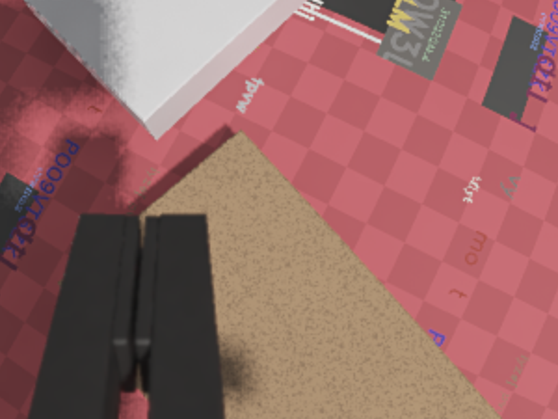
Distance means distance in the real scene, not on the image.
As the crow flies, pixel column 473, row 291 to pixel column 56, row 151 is 179 millimetres.
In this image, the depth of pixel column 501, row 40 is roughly 245 millimetres.
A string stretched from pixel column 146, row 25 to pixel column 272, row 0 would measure 51 millimetres.
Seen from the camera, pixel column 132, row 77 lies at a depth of 218 millimetres.
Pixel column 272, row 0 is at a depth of 224 millimetres.
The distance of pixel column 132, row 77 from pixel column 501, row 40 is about 159 millimetres.
